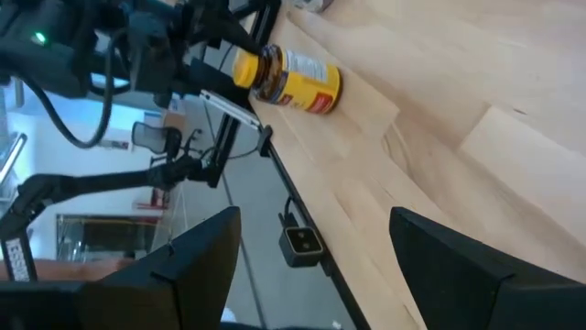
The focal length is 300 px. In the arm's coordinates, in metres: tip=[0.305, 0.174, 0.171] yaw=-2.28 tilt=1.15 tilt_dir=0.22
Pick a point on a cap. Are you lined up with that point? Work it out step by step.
Cap: at (244, 68)
Spot straight below the gripper: (548, 225)
Error right in the image ≈ -0.210 m
Error up in the image ≈ 0.183 m
Image right, in the arm's axes = (cos(yaw), sin(yaw)) = (cos(-2.28), sin(-2.28)) = (-0.651, -0.759)
Image up, in the arm's axes = (-sin(yaw), cos(yaw)) = (0.759, -0.651)
Move = error right · image right + error up · image up = -0.210 · (-0.651, -0.759) + 0.183 · (0.759, -0.651) = (0.276, 0.040) m
Goal = tip + move = (0.305, 0.174) + (0.276, 0.040) = (0.581, 0.214) m
Distance to move = √(0.276² + 0.040²) = 0.279 m
Lined up (within 0.02 m)? 0.279 ≥ 0.02, so no
